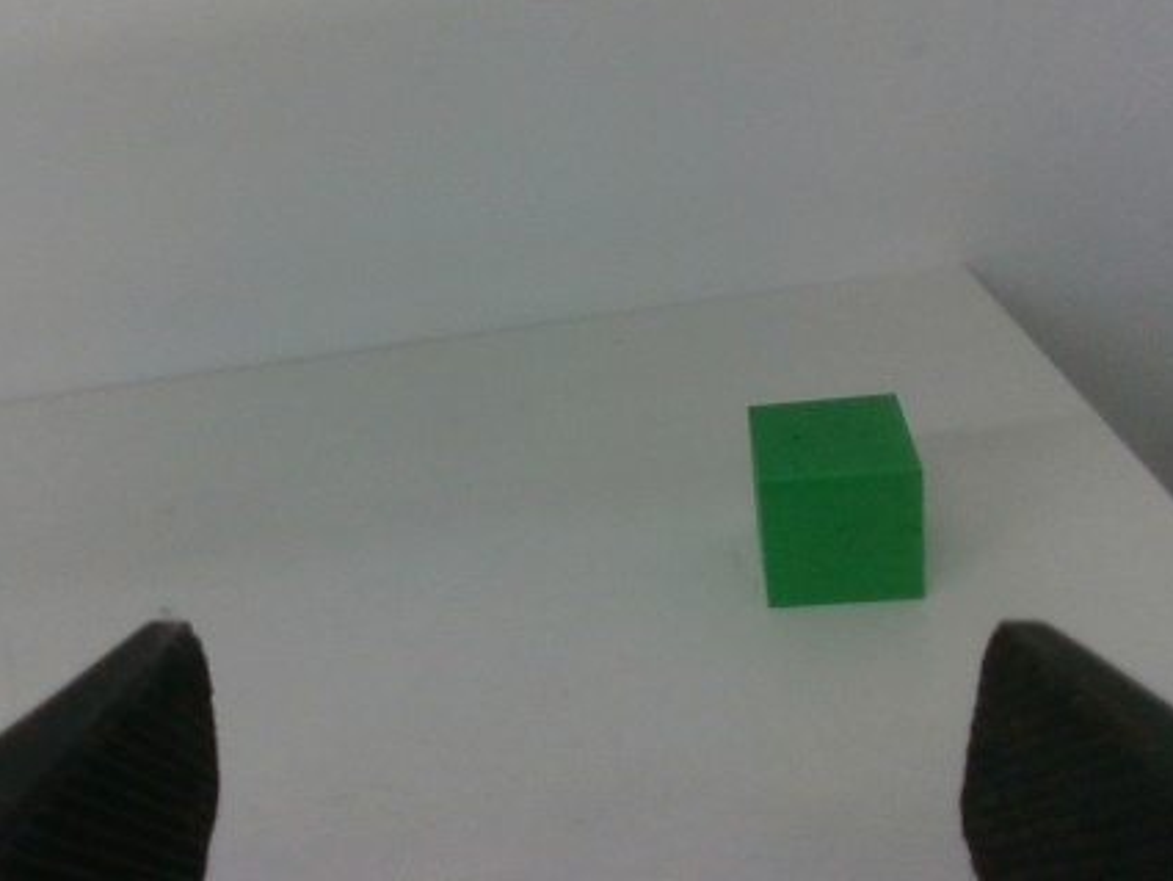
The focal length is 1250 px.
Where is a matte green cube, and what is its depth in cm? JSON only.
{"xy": [834, 451], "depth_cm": 39.5}
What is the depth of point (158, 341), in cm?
64.8
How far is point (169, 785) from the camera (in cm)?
10.4
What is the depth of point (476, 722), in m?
0.38
